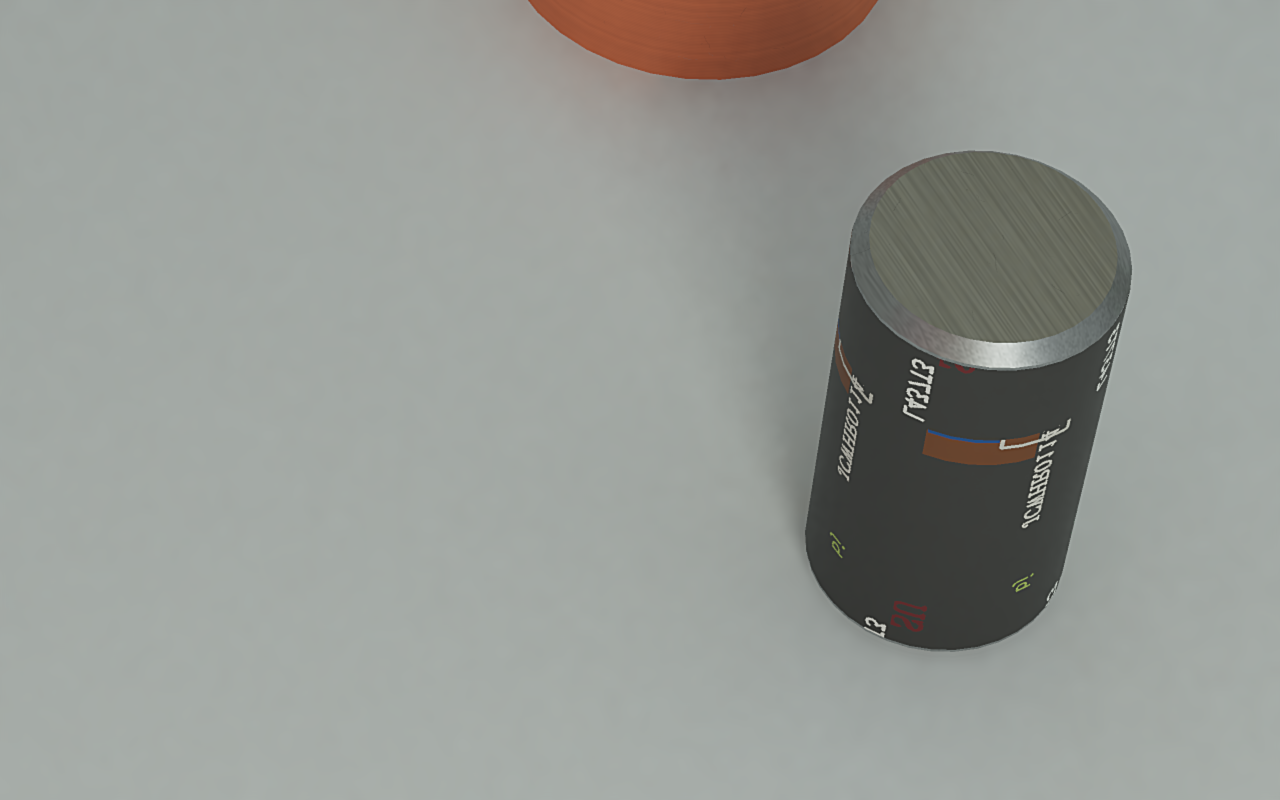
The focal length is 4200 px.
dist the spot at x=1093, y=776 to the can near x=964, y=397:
119 mm
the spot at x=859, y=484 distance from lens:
1011 mm
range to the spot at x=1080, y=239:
977 mm
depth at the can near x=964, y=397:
966 mm
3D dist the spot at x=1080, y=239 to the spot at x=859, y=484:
83 mm
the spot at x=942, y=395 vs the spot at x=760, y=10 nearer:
The spot at x=942, y=395
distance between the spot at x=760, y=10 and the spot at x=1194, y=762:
248 mm
